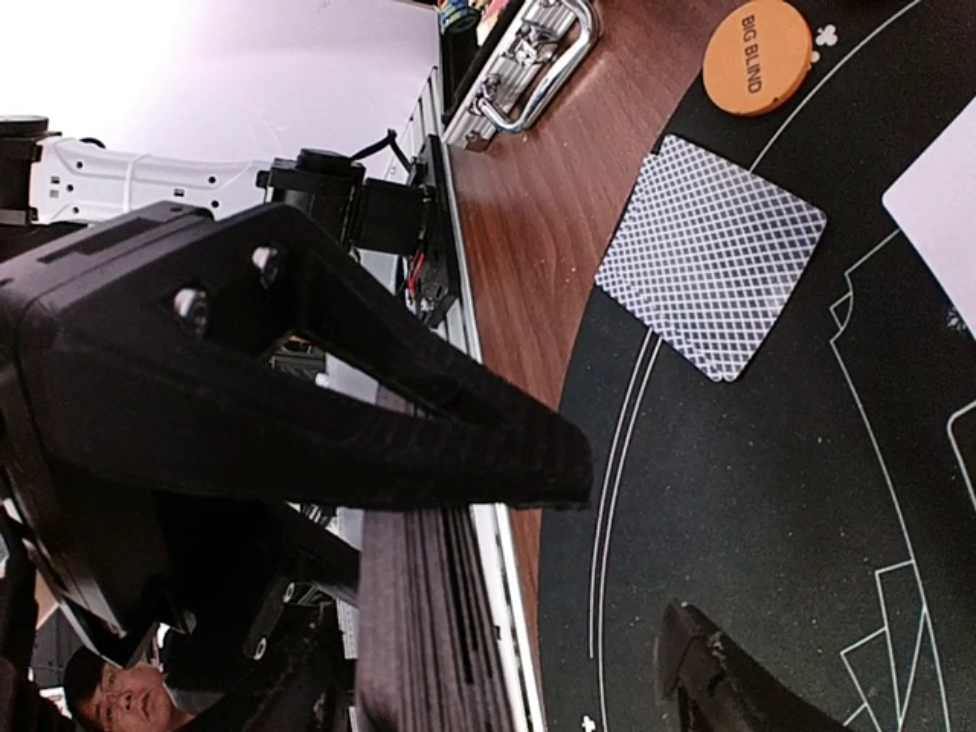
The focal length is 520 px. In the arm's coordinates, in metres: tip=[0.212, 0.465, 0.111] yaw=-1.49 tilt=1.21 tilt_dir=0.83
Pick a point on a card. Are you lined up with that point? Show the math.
Card: at (931, 202)
Where the gripper would land if lowered vertically: (769, 584)
Offset right in the picture ≈ 0.077 m
Offset up in the picture ≈ 0.090 m
Picture right, in the arm's axes = (cos(yaw), sin(yaw)) = (cos(-1.49), sin(-1.49)) = (0.081, -0.997)
Picture up, in the arm's axes = (-sin(yaw), cos(yaw)) = (0.997, 0.081)
Move = offset right · picture right + offset up · picture up = 0.077 · (0.081, -0.997) + 0.090 · (0.997, 0.081) = (0.096, -0.069) m
Goal = tip + move = (0.212, 0.465) + (0.096, -0.069) = (0.308, 0.396) m
Distance to move = √(0.096² + (-0.069)²) = 0.118 m
Lined up (within 0.02 m)? 0.118 ≥ 0.02, so no
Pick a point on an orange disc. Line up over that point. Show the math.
Orange disc: at (760, 49)
Where the gripper would land if lowered vertically: (769, 584)
Offset right in the picture ≈ 0.050 m
Offset up in the picture ≈ 0.171 m
Picture right, in the arm's axes = (cos(yaw), sin(yaw)) = (cos(-1.49), sin(-1.49)) = (0.081, -0.997)
Picture up, in the arm's axes = (-sin(yaw), cos(yaw)) = (0.997, 0.081)
Move = offset right · picture right + offset up · picture up = 0.050 · (0.081, -0.997) + 0.171 · (0.997, 0.081) = (0.175, -0.036) m
Goal = tip + move = (0.212, 0.465) + (0.175, -0.036) = (0.387, 0.429) m
Distance to move = √(0.175² + (-0.036)²) = 0.179 m
Lined up before moving (within 0.02 m)? 0.179 ≥ 0.02, so no
